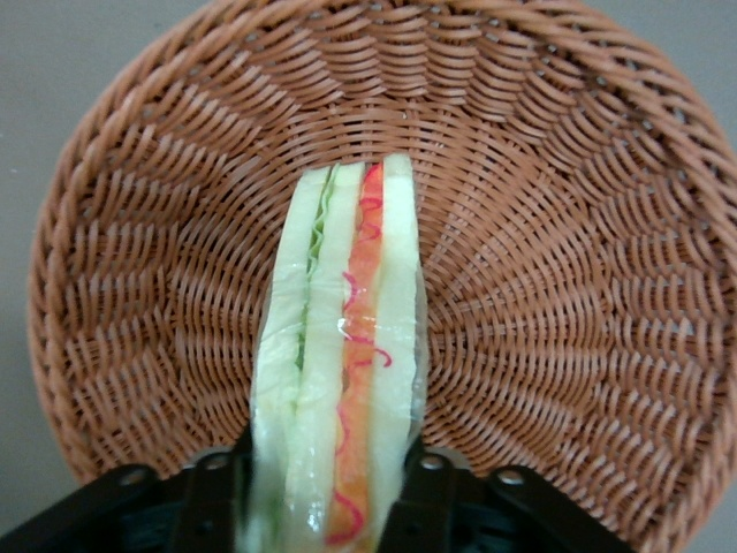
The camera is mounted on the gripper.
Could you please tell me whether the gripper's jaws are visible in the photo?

Yes, the gripper's dark jaws are visible at the bottom edge.

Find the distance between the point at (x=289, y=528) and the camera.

11.6 cm

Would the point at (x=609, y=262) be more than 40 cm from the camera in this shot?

No

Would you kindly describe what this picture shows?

A black gripper holds a clear-wrapped sandwich with green and orange layers over a round brown wicker basket on a grey surface.

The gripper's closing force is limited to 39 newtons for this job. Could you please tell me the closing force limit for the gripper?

39 newtons

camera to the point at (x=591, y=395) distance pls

21.8 cm

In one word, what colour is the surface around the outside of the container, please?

Grey

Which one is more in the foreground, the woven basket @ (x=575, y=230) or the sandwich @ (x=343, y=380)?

The sandwich

